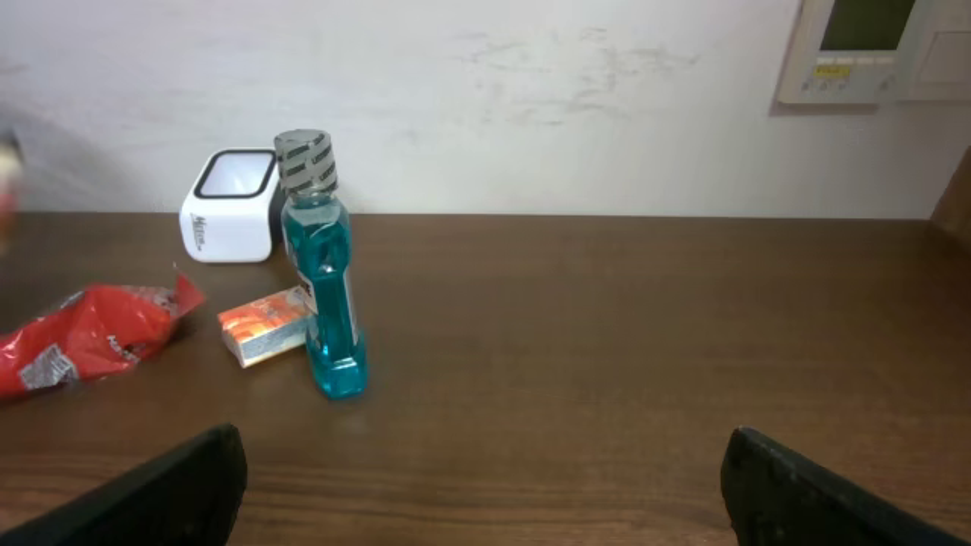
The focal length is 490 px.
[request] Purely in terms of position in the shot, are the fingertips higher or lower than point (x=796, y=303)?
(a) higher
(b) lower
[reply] (b) lower
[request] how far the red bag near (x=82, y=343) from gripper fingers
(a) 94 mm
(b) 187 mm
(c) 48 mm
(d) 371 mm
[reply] (d) 371 mm
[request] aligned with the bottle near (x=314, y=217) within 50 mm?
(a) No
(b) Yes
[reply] (a) No
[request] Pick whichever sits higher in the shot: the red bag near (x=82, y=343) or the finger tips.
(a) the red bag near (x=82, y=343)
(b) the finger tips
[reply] (a) the red bag near (x=82, y=343)
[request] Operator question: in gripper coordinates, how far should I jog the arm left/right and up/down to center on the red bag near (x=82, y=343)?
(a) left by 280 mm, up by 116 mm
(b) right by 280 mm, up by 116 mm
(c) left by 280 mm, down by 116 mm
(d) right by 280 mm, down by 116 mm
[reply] (c) left by 280 mm, down by 116 mm
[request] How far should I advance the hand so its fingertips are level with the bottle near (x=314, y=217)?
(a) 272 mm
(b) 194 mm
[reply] (b) 194 mm
